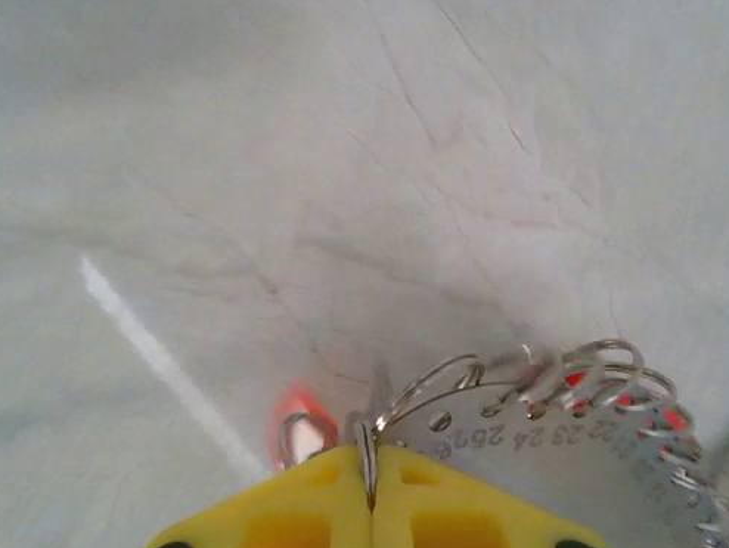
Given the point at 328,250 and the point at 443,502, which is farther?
the point at 328,250

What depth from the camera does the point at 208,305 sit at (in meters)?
0.181

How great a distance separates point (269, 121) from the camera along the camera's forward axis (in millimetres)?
177

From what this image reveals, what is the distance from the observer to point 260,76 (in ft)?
0.579

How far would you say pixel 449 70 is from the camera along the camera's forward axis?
0.175 meters

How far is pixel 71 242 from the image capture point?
0.593ft

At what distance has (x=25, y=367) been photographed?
0.184 m

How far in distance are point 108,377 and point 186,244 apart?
49 millimetres

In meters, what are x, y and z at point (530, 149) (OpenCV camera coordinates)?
(0.051, -0.038, 0.176)

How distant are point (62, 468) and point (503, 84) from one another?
0.184m

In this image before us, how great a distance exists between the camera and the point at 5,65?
17.8cm

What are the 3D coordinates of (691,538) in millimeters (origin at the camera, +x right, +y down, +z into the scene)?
(101, 81, 179)

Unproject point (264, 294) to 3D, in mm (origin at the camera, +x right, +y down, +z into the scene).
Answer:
(-31, 6, 181)

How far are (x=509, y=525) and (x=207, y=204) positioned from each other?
139 mm

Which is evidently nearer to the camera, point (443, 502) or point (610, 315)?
point (443, 502)

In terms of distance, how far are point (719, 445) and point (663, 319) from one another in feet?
0.142

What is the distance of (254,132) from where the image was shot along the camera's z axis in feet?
0.583

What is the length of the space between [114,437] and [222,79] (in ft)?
0.387

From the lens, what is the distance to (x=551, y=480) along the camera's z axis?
176 millimetres

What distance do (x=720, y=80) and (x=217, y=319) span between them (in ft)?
0.560
